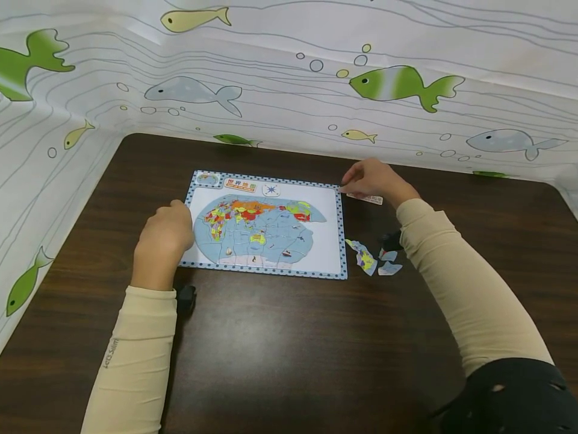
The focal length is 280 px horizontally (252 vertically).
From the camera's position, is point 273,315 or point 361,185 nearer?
point 273,315

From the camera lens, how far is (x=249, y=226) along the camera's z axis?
0.504 metres

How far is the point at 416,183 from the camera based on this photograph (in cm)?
65.2

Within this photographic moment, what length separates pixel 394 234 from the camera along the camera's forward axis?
0.462 m

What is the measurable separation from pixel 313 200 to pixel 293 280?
185 millimetres

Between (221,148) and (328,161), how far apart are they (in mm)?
267

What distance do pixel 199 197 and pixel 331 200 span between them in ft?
0.849

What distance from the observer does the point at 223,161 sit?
26.62 inches

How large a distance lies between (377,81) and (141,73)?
37.3cm

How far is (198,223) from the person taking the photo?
49.2cm

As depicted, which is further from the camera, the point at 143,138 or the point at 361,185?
the point at 143,138

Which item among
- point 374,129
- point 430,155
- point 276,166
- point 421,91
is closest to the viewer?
point 421,91

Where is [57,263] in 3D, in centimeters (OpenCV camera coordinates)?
(-35.8, 8.0, 41.7)

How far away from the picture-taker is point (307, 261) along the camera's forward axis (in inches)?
18.94

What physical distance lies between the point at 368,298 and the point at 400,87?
38.7 centimetres

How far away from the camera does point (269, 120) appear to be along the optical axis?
53.3 centimetres

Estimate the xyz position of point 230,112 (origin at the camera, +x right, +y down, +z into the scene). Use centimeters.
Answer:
(-10.9, -21.6, 51.6)

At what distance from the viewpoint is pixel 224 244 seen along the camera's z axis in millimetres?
477

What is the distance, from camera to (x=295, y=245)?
0.497 meters

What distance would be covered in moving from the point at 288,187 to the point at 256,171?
0.539ft

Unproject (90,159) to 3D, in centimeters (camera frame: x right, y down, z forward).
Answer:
(-35.1, -11.3, 48.0)

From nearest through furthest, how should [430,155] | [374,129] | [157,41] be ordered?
[157,41] → [374,129] → [430,155]

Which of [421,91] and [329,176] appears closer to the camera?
[421,91]
